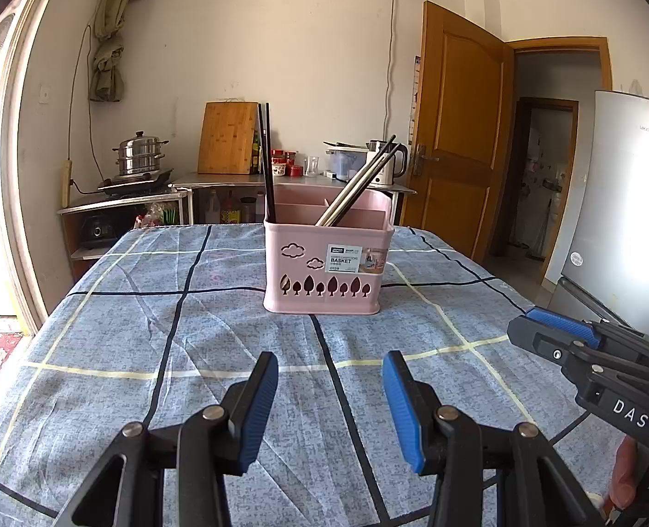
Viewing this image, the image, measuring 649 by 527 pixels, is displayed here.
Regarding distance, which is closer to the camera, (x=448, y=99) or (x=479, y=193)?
(x=448, y=99)

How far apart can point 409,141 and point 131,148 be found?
1.657m

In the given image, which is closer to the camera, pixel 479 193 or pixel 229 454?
pixel 229 454

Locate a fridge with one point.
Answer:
(631,207)

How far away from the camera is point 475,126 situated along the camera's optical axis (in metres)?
1.413

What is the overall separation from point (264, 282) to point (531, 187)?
379.4cm

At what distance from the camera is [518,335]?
0.136 metres

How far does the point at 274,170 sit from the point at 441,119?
3.216ft

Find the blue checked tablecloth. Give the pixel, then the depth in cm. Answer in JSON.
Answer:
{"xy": [147, 337], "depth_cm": 25.3}

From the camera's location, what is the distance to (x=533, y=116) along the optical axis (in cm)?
237.2

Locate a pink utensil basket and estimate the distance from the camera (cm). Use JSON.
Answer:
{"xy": [326, 266], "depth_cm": 31.9}

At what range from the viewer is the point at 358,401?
21.5 centimetres

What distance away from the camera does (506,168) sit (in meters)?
1.588

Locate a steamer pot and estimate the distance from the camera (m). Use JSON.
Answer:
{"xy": [138, 154], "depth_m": 1.081}

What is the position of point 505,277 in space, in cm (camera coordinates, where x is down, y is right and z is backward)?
(10.4, 177.2, -236.9)

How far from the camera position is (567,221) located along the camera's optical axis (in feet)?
6.427

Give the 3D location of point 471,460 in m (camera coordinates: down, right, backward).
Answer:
(0.048, 0.036, -0.050)

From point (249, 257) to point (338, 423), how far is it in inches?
12.91

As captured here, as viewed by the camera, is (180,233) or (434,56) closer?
(180,233)

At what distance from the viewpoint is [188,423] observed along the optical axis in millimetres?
65

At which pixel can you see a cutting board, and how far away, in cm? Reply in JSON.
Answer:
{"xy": [228, 136], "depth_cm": 141.1}

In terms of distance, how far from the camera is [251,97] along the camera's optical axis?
4.597 feet
